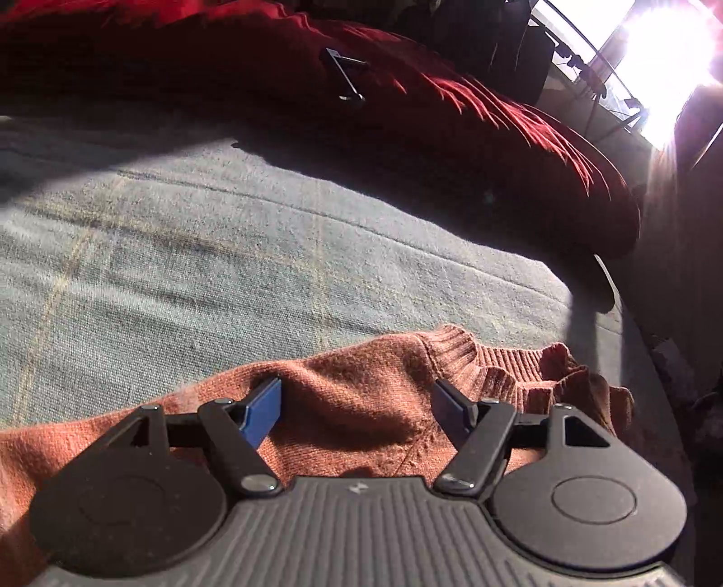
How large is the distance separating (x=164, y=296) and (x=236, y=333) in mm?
45

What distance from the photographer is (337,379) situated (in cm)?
16.3

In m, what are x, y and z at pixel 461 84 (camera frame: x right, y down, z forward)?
(0.163, -0.350, 0.433)

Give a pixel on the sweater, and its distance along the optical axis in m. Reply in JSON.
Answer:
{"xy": [361, 406], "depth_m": 0.157}

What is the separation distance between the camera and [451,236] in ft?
1.063

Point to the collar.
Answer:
(492, 366)

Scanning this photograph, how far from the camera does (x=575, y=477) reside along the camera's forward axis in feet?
0.177

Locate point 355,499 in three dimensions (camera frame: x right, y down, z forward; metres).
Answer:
(0.000, 0.037, 0.057)

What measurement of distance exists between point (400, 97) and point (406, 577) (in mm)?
427

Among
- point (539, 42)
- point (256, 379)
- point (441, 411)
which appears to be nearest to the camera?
point (441, 411)

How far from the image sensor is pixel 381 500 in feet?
0.187

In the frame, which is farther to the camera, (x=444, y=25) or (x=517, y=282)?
(x=444, y=25)

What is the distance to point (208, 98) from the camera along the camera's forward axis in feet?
0.952

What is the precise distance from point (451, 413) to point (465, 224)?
11.40 inches

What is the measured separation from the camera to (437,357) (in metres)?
0.192

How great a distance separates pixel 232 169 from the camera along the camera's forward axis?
9.72 inches

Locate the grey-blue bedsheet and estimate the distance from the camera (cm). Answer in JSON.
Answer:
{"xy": [225, 235], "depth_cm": 20.2}

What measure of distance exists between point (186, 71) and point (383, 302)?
0.332m

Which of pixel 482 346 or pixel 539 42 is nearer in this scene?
pixel 482 346

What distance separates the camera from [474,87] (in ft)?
1.448
